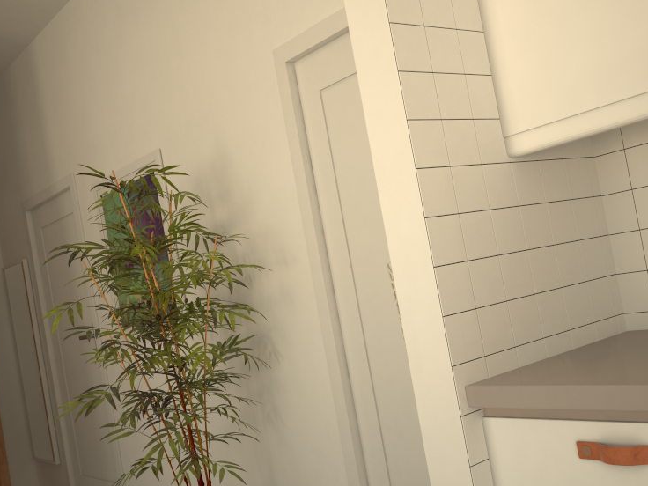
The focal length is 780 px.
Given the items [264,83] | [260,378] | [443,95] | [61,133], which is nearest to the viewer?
[443,95]

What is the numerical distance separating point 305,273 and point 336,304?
17 centimetres

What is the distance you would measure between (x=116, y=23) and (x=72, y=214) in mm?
1308

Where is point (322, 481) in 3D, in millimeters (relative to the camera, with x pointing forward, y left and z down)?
(2908, 4, 888)

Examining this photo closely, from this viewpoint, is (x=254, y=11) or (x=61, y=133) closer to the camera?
(x=254, y=11)

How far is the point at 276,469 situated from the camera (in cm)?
316

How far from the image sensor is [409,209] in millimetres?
1522

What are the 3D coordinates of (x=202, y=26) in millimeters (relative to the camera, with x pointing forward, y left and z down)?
(3220, 494, -884)

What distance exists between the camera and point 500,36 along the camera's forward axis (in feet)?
5.39

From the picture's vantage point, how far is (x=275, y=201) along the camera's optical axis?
295 centimetres

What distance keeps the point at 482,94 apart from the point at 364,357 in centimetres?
127

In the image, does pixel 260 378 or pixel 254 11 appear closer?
pixel 254 11

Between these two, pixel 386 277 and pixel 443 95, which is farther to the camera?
pixel 386 277

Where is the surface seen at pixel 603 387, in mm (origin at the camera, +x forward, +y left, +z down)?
(1248, -453, 235)

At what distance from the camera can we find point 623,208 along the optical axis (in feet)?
5.98

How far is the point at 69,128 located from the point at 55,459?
2220 millimetres

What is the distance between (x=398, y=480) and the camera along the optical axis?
2627 millimetres

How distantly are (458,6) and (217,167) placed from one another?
1.78 metres

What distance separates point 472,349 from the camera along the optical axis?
1517mm

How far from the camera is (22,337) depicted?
5.48 m

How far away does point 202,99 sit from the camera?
3291mm

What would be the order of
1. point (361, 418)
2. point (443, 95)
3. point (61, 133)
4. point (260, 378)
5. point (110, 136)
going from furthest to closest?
point (61, 133), point (110, 136), point (260, 378), point (361, 418), point (443, 95)

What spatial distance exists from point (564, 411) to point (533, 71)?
0.69 metres
